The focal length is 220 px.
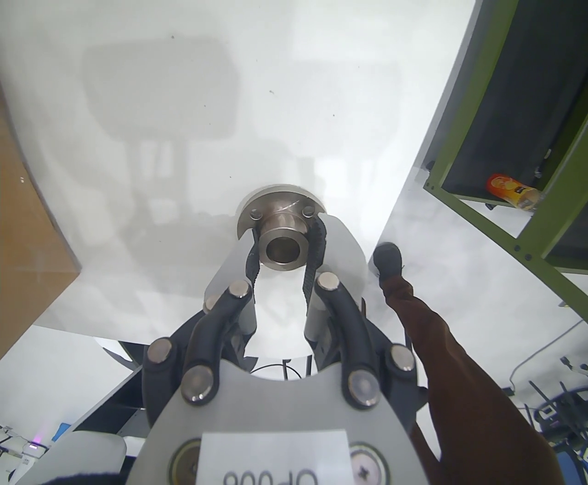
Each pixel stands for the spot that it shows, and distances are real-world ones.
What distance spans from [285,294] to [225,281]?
92 millimetres

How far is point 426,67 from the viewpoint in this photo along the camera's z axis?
0.091m

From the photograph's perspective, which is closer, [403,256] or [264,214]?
[264,214]

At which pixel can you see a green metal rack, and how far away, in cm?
(506, 137), 56.9 cm

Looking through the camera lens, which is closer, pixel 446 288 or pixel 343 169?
pixel 343 169

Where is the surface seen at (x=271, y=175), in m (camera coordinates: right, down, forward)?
(-0.008, -0.032, 0.122)

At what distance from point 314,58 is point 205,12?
4.8cm

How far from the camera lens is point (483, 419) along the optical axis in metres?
0.415

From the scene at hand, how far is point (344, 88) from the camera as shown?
0.098m

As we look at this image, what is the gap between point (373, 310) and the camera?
1119 millimetres

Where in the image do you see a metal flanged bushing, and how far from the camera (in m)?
(280, 216), 0.120 m

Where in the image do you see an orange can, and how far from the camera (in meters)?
(511, 188), 0.592 meters

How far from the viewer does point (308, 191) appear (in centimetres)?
12.7

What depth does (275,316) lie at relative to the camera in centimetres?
19.1

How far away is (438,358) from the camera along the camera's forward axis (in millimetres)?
583

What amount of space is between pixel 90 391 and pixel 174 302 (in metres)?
1.842

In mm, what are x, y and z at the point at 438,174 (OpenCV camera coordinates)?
(435, -168, 607)

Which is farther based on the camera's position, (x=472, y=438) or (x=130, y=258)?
(x=472, y=438)

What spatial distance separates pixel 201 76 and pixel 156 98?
0.025 meters

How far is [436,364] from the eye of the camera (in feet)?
1.881
